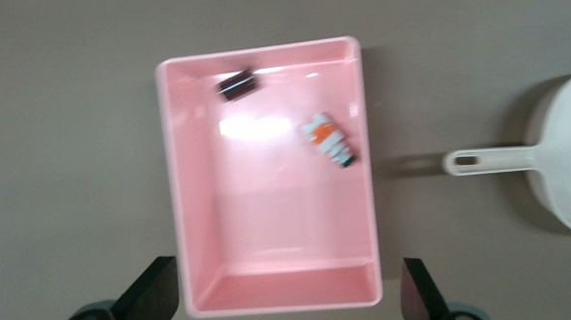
the block length	8.2 cm
3D distance between the bin near [250, 211] and the cylinder near [237, 84]	18.7 cm
object width the block	4.4 cm
the robots near [145, 307] / the block near [327, 139] distance	42.0 cm
deeper of the block and the robots	the block
depth of the bin	56.5 cm
